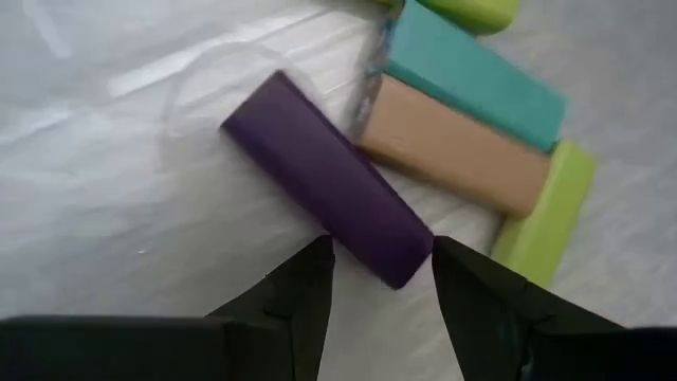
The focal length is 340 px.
Would you say pixel (491, 98) or pixel (123, 199) is farther from the camera? Answer in a sentence.

Of the two, pixel (491, 98) and pixel (123, 199), the farther is pixel (491, 98).

What's the distance to pixel (463, 351) from the camera position? Give it in mm. Tell me briefly.

In camera coordinates, pixel (463, 351) has a depth of 81 mm.

Need depth of pixel (360, 95) from the camera. Give it in mm. Tell me briefly.

Pixel (360, 95) has a depth from the camera of 119 mm.

How far from the camera would you say pixel (160, 131) is? Give it in mm. Tell me briefly.

The depth of pixel (160, 131) is 99 mm.

camera to pixel (589, 54) distance pls
Give it in mm. Answer in a sentence.

The estimated depth of pixel (589, 54) from the camera is 155 mm.

What's the range from the camera to pixel (486, 178)? Give it in mm. Answer in a sentence.

From the look of it, pixel (486, 178) is 122 mm from the camera.

how far pixel (491, 98) from pixel (486, 178)
Give it in mm. Tell me briefly.

The Euclidean distance from pixel (491, 98) to pixel (486, 178) measures 28 mm.

